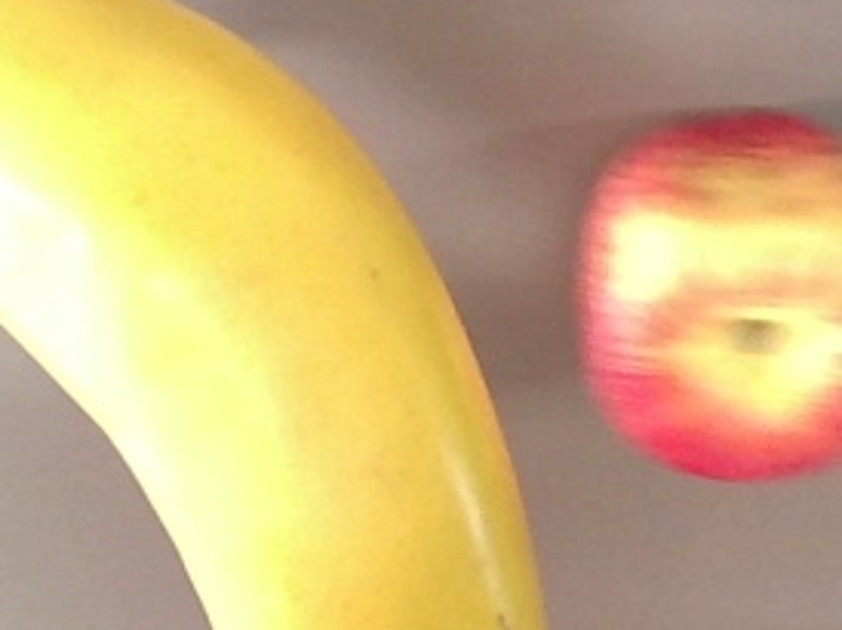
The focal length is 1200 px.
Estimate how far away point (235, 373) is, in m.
0.111
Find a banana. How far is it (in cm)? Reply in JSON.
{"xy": [50, 133], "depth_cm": 11.2}
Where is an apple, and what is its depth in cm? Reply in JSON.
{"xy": [754, 278], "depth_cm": 22.5}
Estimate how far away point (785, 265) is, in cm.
22.4
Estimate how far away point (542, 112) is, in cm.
27.4
